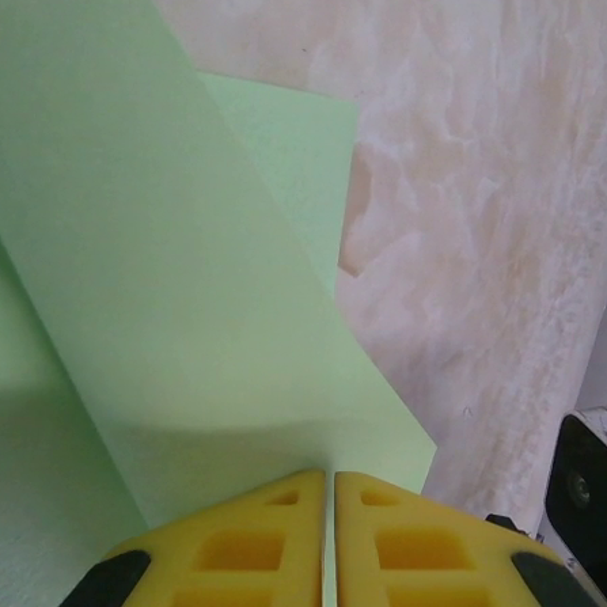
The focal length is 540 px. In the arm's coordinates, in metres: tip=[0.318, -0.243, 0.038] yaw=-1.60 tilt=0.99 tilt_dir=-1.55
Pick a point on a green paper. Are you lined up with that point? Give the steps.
Green paper: pixel (219, 371)
Where the gripper would land if lowered vertically: (234, 450)
Gap right in the image ~ -0.015 m
Gap up in the image ~ 0.030 m
Image right, in the arm's axes = (cos(yaw), sin(yaw)) = (cos(-1.60), sin(-1.60)) = (-0.029, -1.000)
Image up, in the arm's axes = (-sin(yaw), cos(yaw)) = (1.000, -0.029)
Move = gap right * image right + gap up * image up = -0.015 * (-0.029, -1.000) + 0.030 * (1.000, -0.029) = (0.030, 0.014) m
New position = tip + move = (0.318, -0.243) + (0.030, 0.014) = (0.348, -0.229) m
Distance to move = sqrt(0.030**2 + 0.014**2) = 0.033 m
Lined up (within 0.02 m)? 0.033 >= 0.02, so no
